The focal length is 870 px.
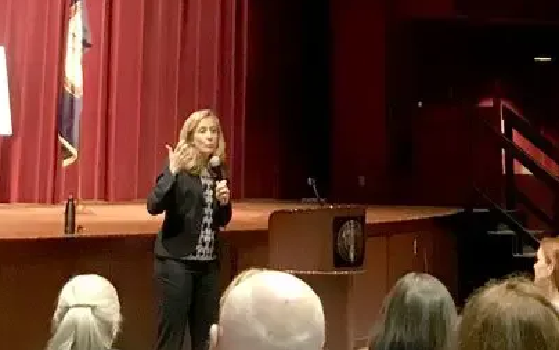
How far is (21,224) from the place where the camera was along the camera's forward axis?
507 cm

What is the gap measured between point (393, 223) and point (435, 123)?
9.22ft

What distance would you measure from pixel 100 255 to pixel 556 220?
4420mm

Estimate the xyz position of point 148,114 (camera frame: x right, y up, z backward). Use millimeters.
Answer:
(-1229, 571, -8145)

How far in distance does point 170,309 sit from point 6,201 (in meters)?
3.49

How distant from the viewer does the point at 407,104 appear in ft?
32.6

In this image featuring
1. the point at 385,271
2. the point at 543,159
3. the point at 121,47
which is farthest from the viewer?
the point at 543,159

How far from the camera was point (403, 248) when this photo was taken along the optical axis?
6.80 m

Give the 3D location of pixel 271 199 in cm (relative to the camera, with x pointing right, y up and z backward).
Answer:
(-9, -27, -967)

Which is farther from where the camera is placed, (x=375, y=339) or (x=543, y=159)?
(x=543, y=159)

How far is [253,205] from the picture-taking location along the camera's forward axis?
8.46m

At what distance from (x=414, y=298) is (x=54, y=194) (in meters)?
5.77

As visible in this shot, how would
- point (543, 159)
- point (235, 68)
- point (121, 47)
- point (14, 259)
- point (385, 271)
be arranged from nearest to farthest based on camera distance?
point (14, 259)
point (385, 271)
point (121, 47)
point (235, 68)
point (543, 159)

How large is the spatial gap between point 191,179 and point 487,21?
278 inches

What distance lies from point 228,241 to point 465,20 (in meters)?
6.03

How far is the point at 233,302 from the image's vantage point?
161 centimetres

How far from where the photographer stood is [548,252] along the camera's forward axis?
3610 mm

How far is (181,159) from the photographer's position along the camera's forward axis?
4.10m

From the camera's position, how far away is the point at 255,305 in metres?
1.59

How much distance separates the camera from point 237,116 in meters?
9.27

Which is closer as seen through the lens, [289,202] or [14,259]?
[14,259]

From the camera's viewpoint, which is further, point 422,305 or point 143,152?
point 143,152

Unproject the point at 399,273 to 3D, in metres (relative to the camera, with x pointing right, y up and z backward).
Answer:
(0.89, -0.73, -6.74)
